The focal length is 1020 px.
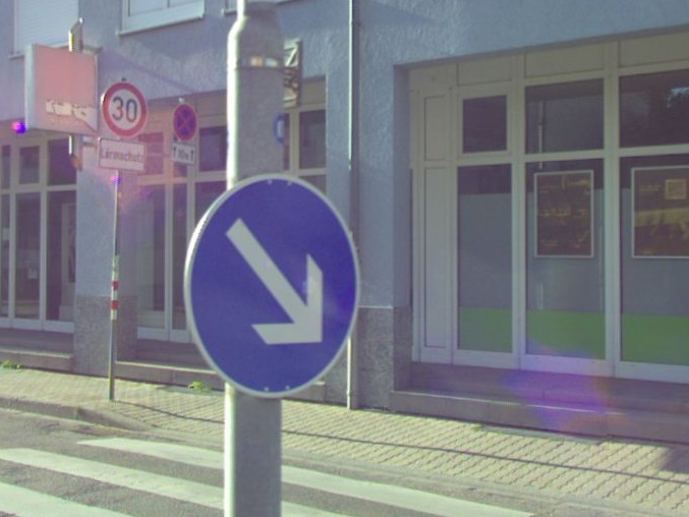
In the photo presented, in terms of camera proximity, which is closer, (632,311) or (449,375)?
(632,311)

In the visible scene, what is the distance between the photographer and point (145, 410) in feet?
42.7

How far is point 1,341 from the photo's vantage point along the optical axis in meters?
16.2

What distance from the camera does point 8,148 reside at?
44.9 ft

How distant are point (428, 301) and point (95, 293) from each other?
4.19 metres

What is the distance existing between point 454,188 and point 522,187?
5.63 feet

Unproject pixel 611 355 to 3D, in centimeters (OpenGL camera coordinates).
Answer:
(260, -93, -1060)

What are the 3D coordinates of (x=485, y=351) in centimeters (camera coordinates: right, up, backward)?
(150, -97, -1137)

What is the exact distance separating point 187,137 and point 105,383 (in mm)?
3204

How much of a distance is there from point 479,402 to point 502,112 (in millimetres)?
3329

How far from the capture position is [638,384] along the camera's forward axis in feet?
34.2

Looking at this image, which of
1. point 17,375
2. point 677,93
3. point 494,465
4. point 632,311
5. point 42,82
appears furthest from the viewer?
point 17,375

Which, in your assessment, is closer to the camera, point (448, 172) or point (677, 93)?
point (677, 93)

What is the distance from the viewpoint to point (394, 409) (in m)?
10.1

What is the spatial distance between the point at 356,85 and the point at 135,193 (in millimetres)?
2587

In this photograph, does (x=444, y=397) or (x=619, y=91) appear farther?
(x=444, y=397)

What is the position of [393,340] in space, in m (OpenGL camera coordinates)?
(0.45, -0.78, -10.16)

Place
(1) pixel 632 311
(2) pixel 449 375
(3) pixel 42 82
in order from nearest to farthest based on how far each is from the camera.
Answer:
(1) pixel 632 311, (2) pixel 449 375, (3) pixel 42 82

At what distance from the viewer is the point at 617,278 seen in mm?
10510

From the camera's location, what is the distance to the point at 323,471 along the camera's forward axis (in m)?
2.76

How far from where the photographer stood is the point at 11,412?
13.5m

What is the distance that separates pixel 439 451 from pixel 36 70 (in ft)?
24.5

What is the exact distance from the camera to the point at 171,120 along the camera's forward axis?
1191cm
